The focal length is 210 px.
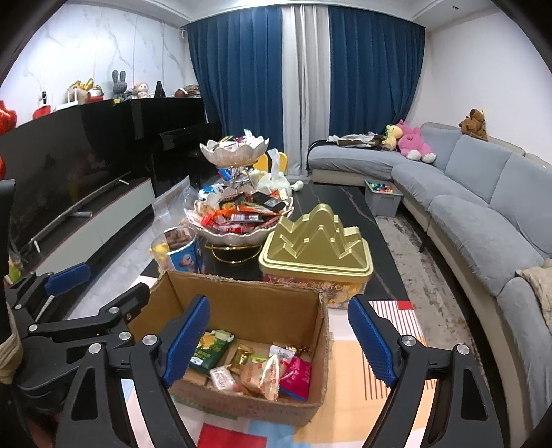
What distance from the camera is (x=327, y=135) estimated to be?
2.348 metres

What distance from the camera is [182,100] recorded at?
6.084 feet

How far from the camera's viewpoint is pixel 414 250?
119.4cm

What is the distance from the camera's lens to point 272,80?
6.582 feet

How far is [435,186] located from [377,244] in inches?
35.39

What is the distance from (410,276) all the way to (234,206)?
0.992 m

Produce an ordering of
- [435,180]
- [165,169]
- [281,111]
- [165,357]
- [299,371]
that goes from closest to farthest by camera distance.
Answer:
1. [165,357]
2. [299,371]
3. [435,180]
4. [165,169]
5. [281,111]

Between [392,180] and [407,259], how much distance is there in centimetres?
84.7

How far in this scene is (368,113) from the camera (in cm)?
210.3

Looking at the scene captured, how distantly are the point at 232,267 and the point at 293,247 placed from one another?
21.7 cm

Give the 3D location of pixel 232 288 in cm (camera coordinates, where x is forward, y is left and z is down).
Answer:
(27.9, 6.4, 6.9)

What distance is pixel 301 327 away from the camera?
29.6cm

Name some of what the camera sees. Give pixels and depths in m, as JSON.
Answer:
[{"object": "orange-and-white pouch", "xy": [264, 375], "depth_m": 0.239}, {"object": "pink packet", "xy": [297, 377], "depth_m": 0.245}]

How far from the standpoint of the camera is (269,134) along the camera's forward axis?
2.360 metres

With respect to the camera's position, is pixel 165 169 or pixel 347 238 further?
pixel 165 169

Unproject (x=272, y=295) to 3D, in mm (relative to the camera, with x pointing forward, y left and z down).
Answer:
(272, 9, 76)

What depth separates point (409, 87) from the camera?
1.788 metres

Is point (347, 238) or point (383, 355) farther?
point (347, 238)
